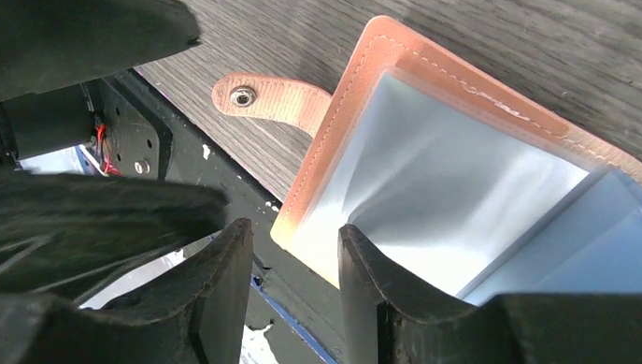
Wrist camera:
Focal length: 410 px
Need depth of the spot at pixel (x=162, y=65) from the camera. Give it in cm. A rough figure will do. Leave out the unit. 23
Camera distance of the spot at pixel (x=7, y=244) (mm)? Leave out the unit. 73
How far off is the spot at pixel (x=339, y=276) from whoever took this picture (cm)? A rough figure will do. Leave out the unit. 13
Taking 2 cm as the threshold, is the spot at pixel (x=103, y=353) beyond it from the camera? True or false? True.
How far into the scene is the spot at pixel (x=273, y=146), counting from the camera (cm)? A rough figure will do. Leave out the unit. 19
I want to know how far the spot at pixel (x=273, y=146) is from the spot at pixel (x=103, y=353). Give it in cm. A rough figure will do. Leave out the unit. 15
